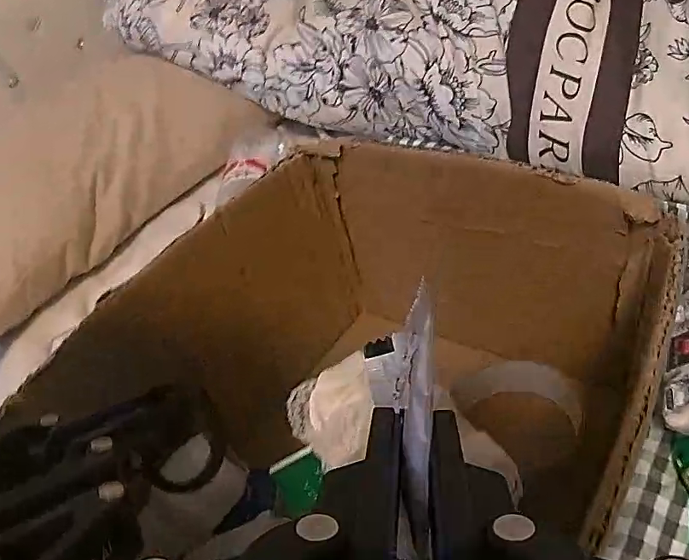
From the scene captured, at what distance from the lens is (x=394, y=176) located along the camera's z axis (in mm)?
301

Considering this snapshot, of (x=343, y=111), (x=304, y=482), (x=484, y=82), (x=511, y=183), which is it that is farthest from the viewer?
(x=343, y=111)

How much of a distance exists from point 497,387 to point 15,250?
476 mm

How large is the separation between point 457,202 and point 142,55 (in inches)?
23.92

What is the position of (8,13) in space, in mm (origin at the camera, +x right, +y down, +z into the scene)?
(-731, -557, 843)

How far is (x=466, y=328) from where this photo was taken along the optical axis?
0.34 m

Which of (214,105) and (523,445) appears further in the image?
(214,105)

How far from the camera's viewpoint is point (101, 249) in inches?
21.30

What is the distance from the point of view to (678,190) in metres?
0.39

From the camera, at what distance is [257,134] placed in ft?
2.15

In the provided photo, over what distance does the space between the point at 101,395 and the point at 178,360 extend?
51 millimetres

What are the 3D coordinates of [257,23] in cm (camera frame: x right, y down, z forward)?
(-11.8, -32.3, 60.6)

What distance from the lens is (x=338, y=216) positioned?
345mm

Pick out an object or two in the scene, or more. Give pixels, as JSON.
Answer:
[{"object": "sachet", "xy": [421, 347]}]

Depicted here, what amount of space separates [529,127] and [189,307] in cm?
35.6

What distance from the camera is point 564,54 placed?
42.3 centimetres

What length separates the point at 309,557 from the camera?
71 millimetres

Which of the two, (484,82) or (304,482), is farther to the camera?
(484,82)
